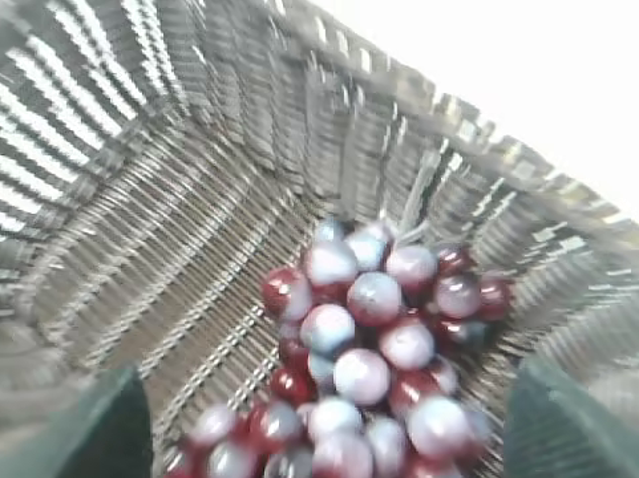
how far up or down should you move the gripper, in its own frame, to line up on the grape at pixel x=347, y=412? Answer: down: 6.0 cm
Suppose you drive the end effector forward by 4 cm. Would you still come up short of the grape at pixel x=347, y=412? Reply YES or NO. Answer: YES
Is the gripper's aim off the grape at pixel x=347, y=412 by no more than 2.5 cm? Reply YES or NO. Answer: NO
